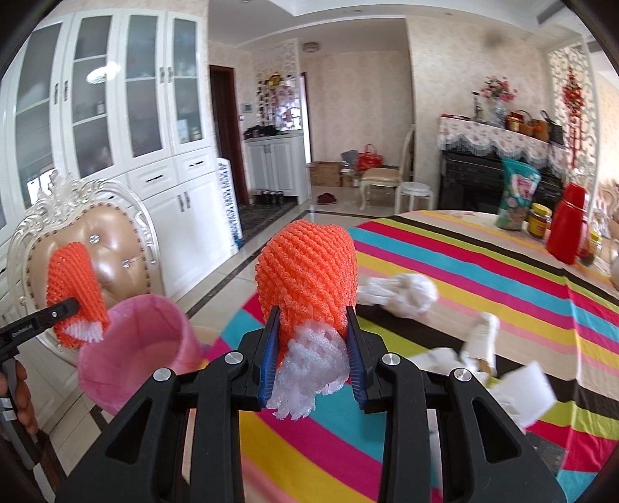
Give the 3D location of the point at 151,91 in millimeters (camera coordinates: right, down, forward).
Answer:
(-1028, -1054, 993)

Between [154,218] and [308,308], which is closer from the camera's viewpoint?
[308,308]

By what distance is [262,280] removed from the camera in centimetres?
13.3

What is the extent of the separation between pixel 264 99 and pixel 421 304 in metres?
3.620

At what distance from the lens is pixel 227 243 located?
2.065 meters

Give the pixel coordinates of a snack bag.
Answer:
(517,195)

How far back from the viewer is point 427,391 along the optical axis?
0.063 m

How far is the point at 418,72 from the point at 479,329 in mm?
2722

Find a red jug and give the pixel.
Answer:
(569, 228)

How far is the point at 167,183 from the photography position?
4.399ft

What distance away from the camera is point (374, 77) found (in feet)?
9.775

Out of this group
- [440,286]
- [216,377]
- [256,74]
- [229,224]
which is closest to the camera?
[216,377]

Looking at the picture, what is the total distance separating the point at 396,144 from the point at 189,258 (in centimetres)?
347.0

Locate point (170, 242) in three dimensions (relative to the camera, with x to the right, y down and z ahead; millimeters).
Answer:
(-984, -90, 1459)

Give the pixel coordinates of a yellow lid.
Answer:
[541,209]

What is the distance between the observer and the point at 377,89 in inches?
121.50

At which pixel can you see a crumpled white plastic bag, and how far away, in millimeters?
(402, 292), 341 millimeters

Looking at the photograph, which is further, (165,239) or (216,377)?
(165,239)

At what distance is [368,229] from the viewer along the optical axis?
0.643m

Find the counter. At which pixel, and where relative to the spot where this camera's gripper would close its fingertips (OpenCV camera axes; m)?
[445,279], offset (0.269, 0.011, 0.298)

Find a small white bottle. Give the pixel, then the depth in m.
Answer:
(482, 341), 0.245 m

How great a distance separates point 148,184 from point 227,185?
34.94 inches

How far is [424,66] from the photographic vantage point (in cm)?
172.7
